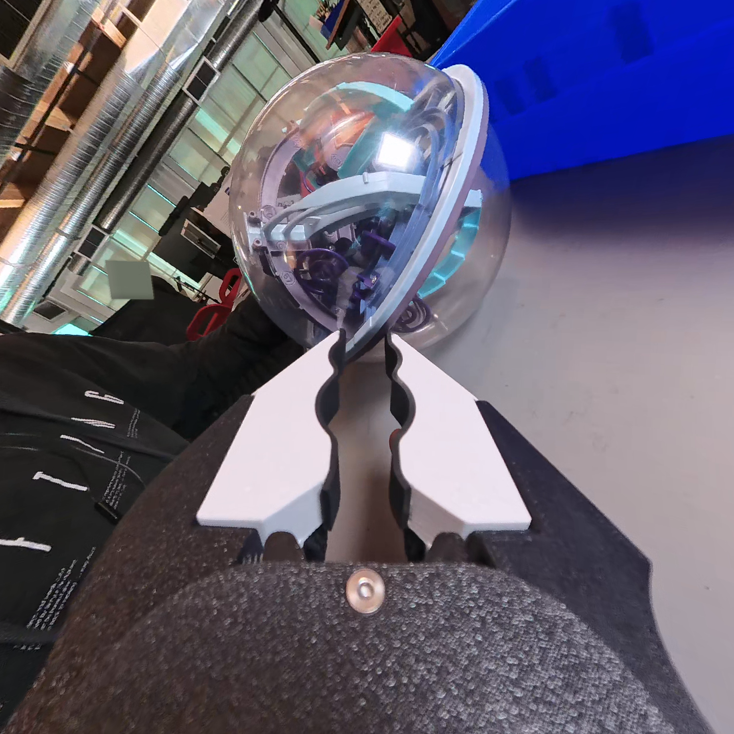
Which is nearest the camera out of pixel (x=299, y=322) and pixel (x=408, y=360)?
pixel (x=408, y=360)
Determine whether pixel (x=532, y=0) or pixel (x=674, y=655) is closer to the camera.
pixel (x=674, y=655)
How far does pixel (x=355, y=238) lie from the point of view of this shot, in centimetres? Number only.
13.5
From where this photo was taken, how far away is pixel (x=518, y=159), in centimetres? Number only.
24.1
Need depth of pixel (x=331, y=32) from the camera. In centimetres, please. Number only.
300.9
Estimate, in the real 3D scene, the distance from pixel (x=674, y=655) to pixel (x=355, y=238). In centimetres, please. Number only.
16.1
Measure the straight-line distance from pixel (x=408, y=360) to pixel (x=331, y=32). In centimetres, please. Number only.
429.3
